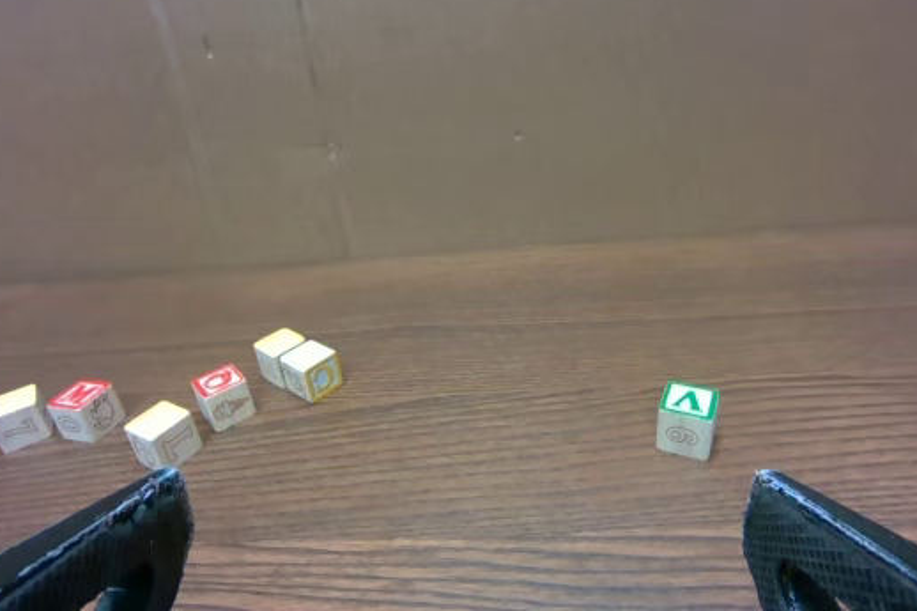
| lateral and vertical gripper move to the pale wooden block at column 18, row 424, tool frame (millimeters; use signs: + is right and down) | [-311, 177] |
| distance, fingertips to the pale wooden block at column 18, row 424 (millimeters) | 434 |
